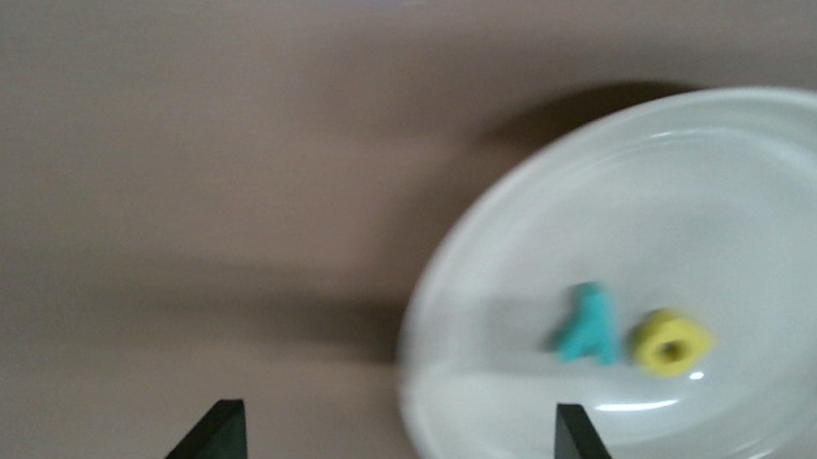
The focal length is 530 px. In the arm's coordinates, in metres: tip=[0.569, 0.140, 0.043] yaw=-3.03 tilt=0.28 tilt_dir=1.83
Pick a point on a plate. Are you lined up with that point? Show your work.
Plate: pixel (716, 206)
Going straight down, the gripper lands at: (405, 368)
Gap right in the image ≈ 0.112 m
Gap up in the image ≈ 0.051 m
Image right, in the arm's axes = (cos(yaw), sin(yaw)) = (cos(-3.03), sin(-3.03)) = (-0.994, -0.111)
Image up, in the arm's axes = (-sin(yaw), cos(yaw)) = (0.111, -0.994)
Move = gap right × image right + gap up × image up = 0.112 × (-0.994, -0.111) + 0.051 × (0.111, -0.994) = (-0.106, -0.063) m
Goal = tip + move = (0.569, 0.140) + (-0.106, -0.063) = (0.463, 0.077) m
Distance to move = √((-0.106)² + (-0.063)²) = 0.123 m
Lined up (within 0.02 m)? 0.123 ≥ 0.02, so no
